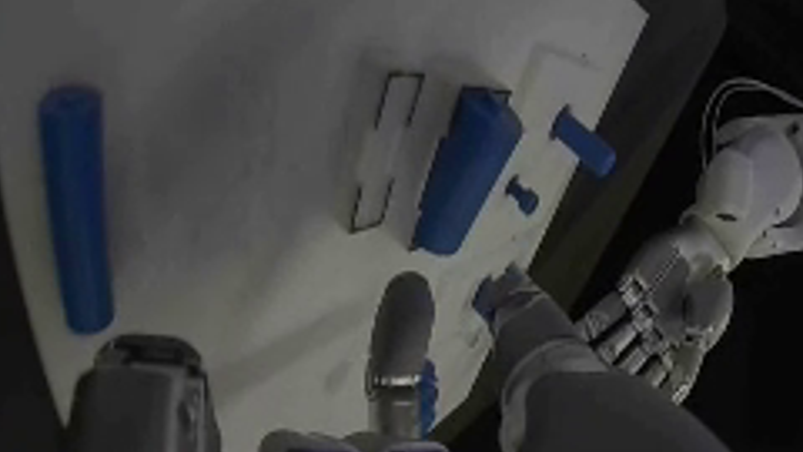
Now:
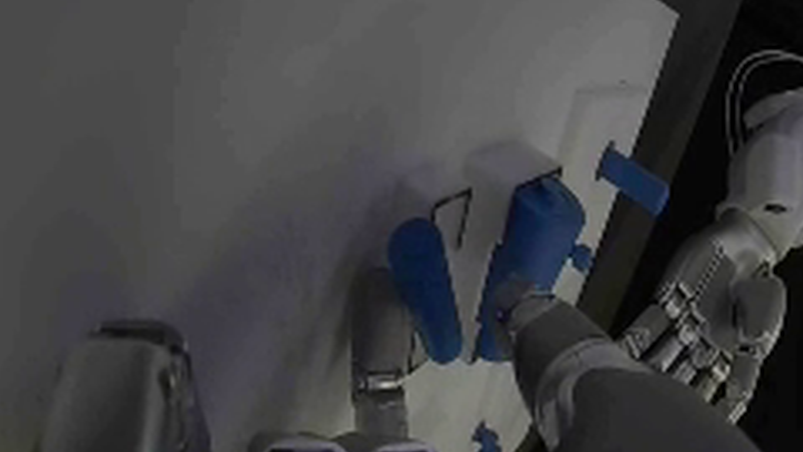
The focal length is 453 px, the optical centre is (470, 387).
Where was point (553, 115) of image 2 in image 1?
[511, 53]
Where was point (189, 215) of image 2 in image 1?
[183, 13]
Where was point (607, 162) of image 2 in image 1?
[563, 123]
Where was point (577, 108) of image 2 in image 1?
[536, 63]
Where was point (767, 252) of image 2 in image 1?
[722, 258]
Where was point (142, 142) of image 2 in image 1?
out of view
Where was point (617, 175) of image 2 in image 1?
[574, 141]
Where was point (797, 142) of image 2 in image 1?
[754, 157]
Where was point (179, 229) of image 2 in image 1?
[173, 21]
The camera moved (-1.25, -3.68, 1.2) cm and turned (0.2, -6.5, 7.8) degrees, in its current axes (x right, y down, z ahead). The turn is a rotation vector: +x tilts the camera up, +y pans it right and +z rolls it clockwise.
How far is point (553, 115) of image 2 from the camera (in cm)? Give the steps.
Match in image 1: (511, 53)
Lens distortion: too large to triangulate
Depth by eye ≈ 19.9 cm
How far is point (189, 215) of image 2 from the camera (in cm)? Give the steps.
Match in image 1: (183, 13)
Lens distortion: too large to triangulate
Depth by eye ≈ 8.3 cm
